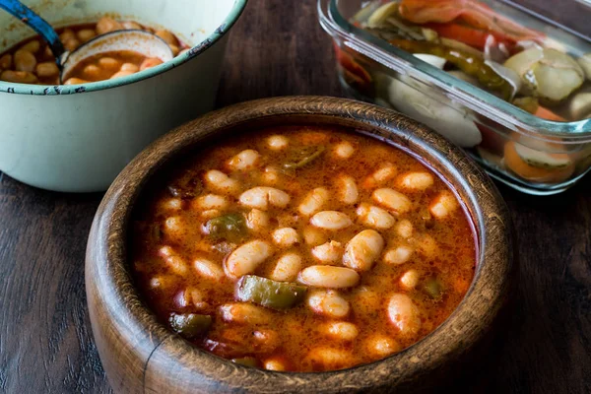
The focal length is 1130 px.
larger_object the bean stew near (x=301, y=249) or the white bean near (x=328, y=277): the bean stew
